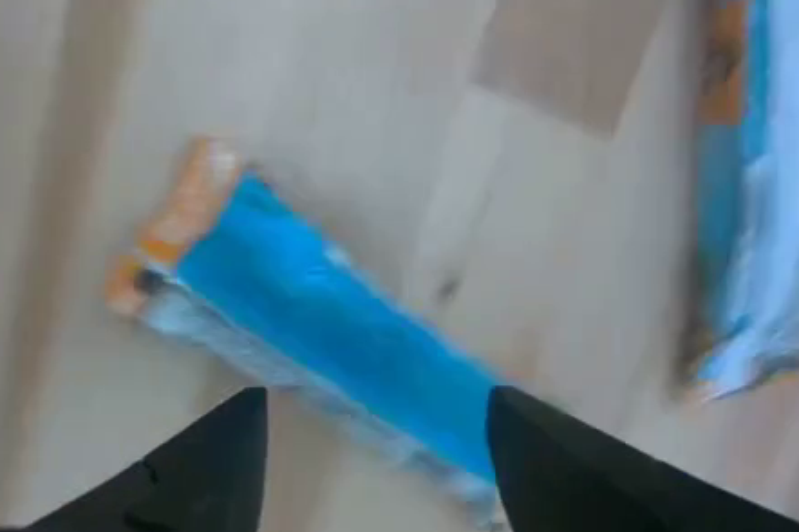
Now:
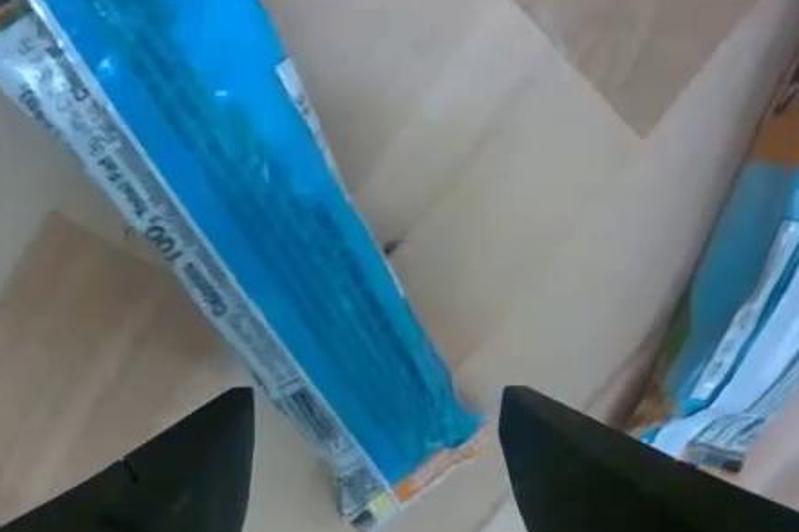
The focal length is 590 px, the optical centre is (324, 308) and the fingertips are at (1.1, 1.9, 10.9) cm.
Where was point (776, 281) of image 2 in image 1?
[758, 208]
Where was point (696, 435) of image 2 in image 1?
[751, 346]
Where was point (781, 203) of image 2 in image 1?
[737, 150]
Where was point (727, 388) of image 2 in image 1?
[760, 300]
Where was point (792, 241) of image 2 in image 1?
[756, 176]
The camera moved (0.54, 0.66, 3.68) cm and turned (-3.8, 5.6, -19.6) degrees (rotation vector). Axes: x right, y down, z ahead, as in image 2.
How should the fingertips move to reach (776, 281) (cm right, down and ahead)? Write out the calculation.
Match in image 1: (758, 208)
Lens distortion: small
Corrected for the turn = (758, 208) rotated by (3.8, -5.6, 19.6) degrees = (691, 310)
Shift in x = 691 - 776 = -85 px
Pixels from centre = 691 - 324 = 367 px
Depth = (focal length * move right - pixels from centre * move ahead) / shift = (590 * 0.54 - 367 * 3.68) / (-85) = (318.6 - 1350.56) / (-85) = -1031.96 / (-85) = 12.1 cm
Right of the camera = (x - centre x) * depth / focal length = (776 - 324) * 12.1 / 590 = 9.3 cm
Down from the camera = (y - centre y) * depth / focal length = (281 - 308) * 12.1 / 590 = -0.6 cm
Offset = (right, down, depth) - fingertips = (9.3, -0.6, 12.1) - (1.1, 1.9, 10.9) = (8.2, -2.5, 1.2) cm
Between the fingers? no
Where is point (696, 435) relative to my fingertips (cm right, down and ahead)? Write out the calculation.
Match in image 1: (751, 346)
Lens distortion: small
Corrected for the turn = (751, 346) rotated by (3.8, -5.6, 19.6) degrees = (639, 428)
Shift in x = 639 - 696 = -57 px
Pixels from centre = 639 - 324 = 315 px
Depth = (focal length * move right - pixels from centre * move ahead) / shift = (590 * 0.54 - 315 * 3.68) / (-57) = (318.6 - 1159.2) / (-57) = -840.6 / (-57) = 14.7 cm
Right of the camera: about 9.4 cm
Down from the camera: about 3.2 cm
Offset = (right, down, depth) - fingertips = (9.4, 3.2, 14.7) - (1.1, 1.9, 10.9) = (8.3, 1.3, 3.8) cm
Between the fingers? no
